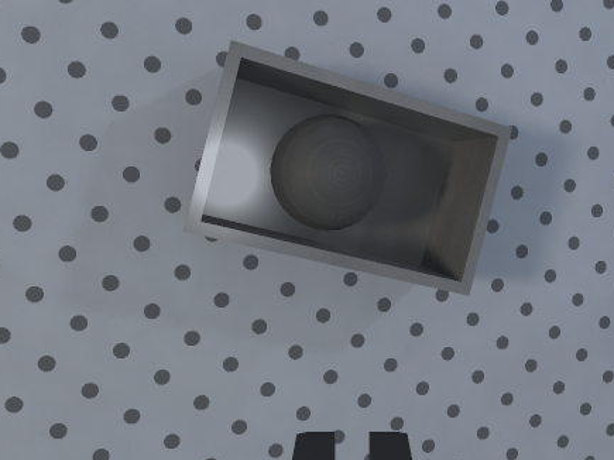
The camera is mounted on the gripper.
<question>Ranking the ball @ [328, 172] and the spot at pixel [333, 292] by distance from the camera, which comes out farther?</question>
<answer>the spot at pixel [333, 292]</answer>
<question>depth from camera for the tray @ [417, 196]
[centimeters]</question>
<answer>25.6 centimetres</answer>
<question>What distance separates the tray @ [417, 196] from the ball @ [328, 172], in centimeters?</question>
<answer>6.5 centimetres</answer>
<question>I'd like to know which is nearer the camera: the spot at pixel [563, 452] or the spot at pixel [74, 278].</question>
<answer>the spot at pixel [74, 278]</answer>
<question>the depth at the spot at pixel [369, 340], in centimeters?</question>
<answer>26.1 centimetres</answer>
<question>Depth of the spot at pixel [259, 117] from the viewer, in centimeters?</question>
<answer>24.1 centimetres</answer>
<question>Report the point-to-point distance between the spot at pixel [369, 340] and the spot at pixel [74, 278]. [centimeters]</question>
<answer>12.0 centimetres</answer>
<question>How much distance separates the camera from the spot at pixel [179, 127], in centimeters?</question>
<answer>23.9 centimetres</answer>
